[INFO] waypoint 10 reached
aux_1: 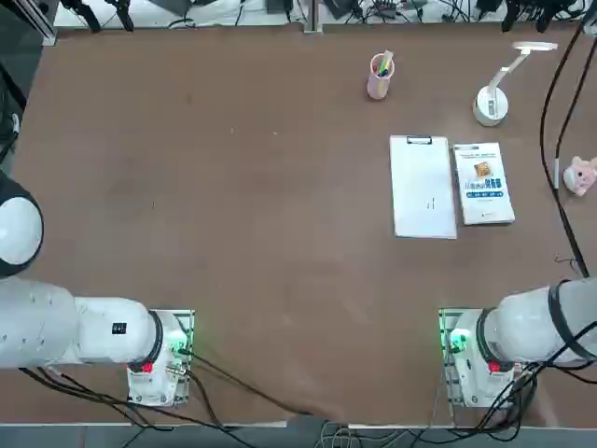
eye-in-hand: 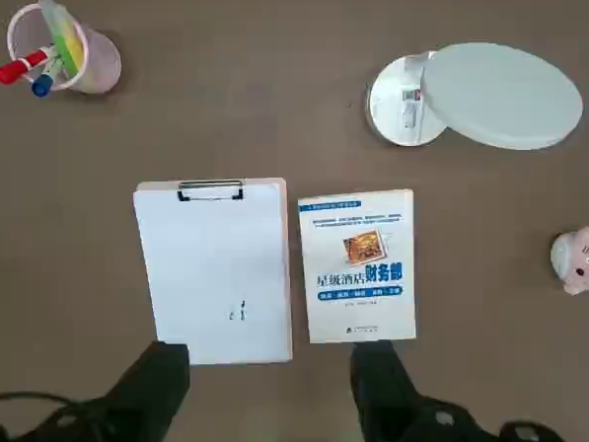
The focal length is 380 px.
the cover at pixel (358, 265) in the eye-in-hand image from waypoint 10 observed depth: 0.586 m
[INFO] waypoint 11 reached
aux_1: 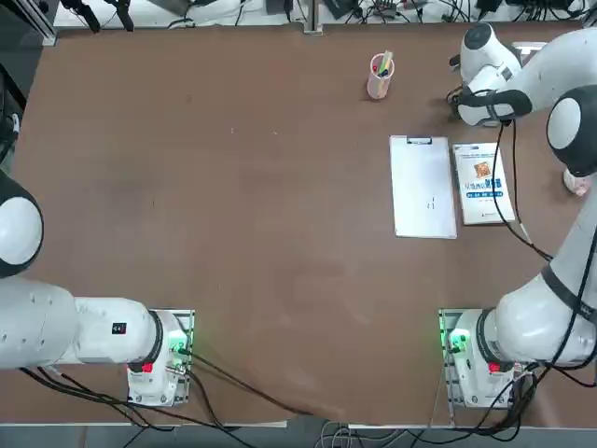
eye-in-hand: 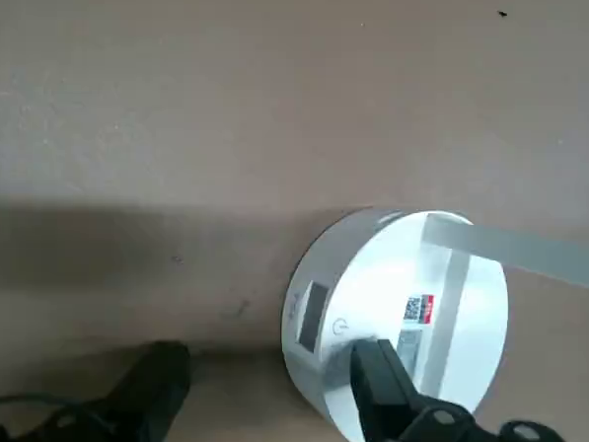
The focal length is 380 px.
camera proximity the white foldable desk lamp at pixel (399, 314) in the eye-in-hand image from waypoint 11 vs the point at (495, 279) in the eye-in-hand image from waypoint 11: The white foldable desk lamp at pixel (399, 314) in the eye-in-hand image from waypoint 11
